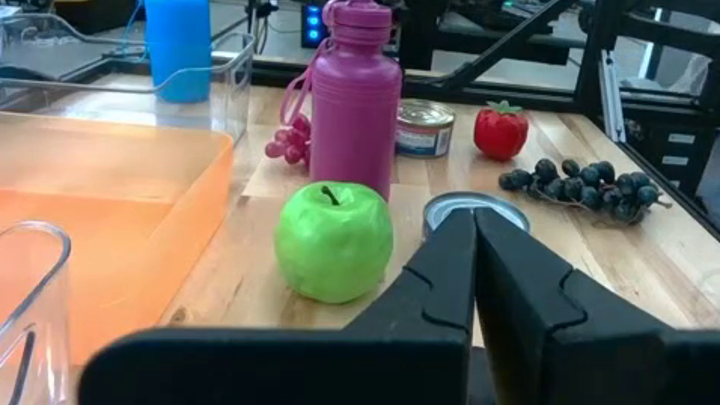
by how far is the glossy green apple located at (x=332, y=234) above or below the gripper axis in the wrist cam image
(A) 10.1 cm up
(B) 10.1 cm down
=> B
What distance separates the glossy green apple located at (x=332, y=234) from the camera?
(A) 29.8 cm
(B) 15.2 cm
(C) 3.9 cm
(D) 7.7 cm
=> A
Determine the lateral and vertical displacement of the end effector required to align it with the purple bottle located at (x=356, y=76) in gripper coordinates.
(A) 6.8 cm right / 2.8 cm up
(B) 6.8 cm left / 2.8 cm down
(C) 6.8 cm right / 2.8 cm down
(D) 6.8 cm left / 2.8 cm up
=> B
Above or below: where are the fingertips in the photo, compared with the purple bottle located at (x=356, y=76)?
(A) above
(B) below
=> B
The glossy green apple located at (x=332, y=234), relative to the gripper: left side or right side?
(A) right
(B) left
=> B
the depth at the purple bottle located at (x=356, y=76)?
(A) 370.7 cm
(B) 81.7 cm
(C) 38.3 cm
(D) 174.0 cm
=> C
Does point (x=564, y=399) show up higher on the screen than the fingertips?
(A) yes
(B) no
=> B
